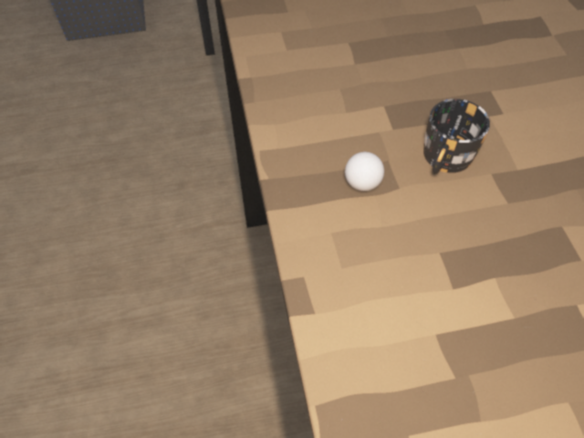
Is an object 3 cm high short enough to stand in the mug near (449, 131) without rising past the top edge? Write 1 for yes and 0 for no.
1
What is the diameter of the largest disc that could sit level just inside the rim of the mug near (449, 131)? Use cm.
About 8 cm.
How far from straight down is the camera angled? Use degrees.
About 34°.
